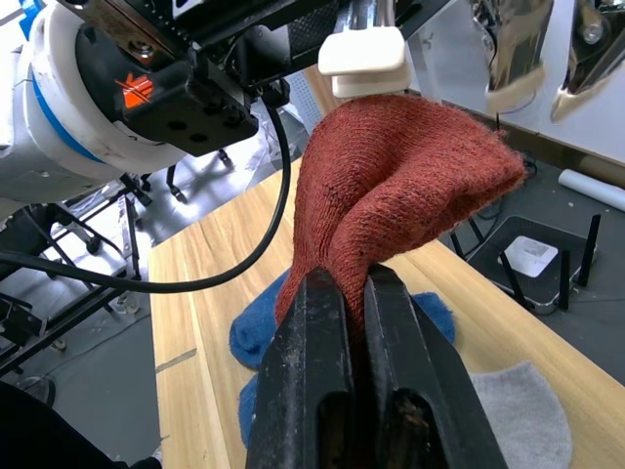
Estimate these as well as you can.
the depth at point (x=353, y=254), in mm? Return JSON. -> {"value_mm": 87}
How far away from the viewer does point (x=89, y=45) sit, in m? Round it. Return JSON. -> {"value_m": 0.12}
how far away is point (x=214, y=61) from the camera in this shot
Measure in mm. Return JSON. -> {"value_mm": 118}
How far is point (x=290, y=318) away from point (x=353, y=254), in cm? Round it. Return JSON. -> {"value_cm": 2}
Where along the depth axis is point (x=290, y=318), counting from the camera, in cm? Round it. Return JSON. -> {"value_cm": 7}
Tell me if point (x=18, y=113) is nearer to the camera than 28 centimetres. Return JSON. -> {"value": true}
